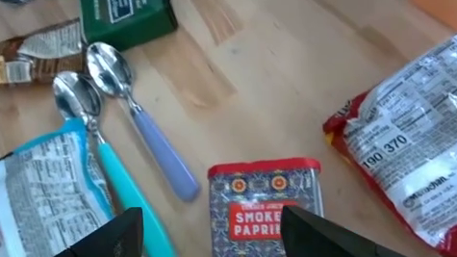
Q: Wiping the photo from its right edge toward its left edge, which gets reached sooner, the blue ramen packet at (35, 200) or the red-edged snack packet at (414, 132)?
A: The red-edged snack packet
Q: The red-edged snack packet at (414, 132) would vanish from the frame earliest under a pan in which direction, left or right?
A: Left
